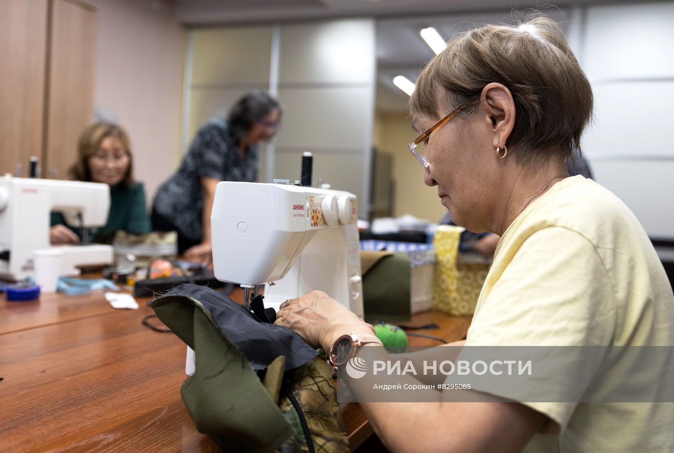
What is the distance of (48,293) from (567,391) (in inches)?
64.9

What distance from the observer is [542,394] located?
2.07 ft

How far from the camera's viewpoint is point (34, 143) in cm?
360

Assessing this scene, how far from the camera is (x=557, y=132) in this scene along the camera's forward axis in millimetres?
858

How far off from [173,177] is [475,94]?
2.78m

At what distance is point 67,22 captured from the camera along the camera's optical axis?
370 centimetres

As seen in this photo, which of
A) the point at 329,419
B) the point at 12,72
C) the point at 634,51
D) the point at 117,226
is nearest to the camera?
the point at 329,419

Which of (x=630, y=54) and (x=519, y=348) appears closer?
(x=519, y=348)

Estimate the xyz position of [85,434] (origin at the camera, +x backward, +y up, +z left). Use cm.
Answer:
(-76, -29, 35)

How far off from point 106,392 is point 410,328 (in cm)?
86

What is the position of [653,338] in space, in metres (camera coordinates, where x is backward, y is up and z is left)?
(-0.73, -0.15, -0.43)

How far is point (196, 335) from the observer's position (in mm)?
753

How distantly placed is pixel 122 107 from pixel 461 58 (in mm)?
4808

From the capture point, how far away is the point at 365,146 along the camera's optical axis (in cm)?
494

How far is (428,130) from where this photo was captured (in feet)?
3.05

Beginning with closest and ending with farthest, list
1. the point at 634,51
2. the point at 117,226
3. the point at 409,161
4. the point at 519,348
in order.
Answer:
the point at 519,348 → the point at 117,226 → the point at 634,51 → the point at 409,161

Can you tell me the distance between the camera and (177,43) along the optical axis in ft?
18.3

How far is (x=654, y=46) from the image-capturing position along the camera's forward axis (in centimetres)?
407

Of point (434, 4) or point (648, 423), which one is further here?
point (434, 4)

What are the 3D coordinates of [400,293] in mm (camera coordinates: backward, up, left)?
(-1575, -195, -187)

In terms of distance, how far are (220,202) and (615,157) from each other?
3.99 metres

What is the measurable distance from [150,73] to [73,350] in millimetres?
4697

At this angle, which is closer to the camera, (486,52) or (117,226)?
(486,52)
